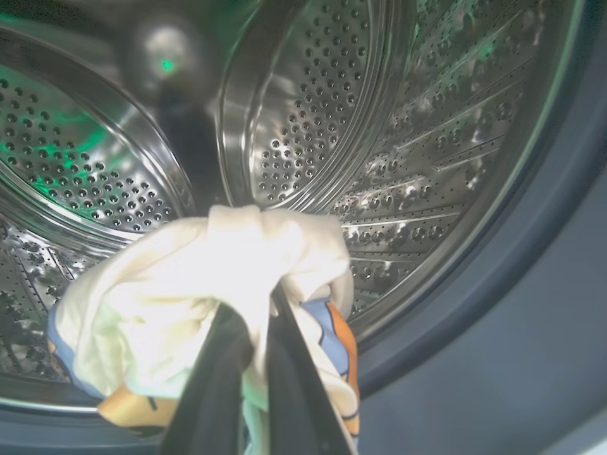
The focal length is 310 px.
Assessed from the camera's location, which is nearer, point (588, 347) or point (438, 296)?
point (588, 347)

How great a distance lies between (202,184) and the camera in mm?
393

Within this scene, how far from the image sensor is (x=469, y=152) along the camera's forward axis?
0.983 feet

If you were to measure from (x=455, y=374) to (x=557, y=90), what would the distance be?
4.46 inches

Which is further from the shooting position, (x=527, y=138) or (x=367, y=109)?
(x=367, y=109)

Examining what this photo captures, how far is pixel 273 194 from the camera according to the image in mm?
450

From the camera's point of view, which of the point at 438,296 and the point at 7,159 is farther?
the point at 7,159

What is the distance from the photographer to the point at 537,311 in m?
0.118

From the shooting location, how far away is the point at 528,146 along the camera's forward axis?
137 millimetres

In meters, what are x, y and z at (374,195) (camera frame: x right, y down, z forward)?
(0.083, -0.038, 0.395)

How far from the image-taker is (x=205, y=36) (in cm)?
31.5

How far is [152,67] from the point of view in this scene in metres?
0.312

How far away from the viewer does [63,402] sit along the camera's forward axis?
0.145 metres

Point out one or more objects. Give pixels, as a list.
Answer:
- clothes [212,272]

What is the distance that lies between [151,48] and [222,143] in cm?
12.1

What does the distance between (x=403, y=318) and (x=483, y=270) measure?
1.71 inches

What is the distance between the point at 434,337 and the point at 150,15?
35.9cm

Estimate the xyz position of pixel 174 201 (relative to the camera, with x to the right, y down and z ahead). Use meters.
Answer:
(-0.170, -0.035, 0.393)
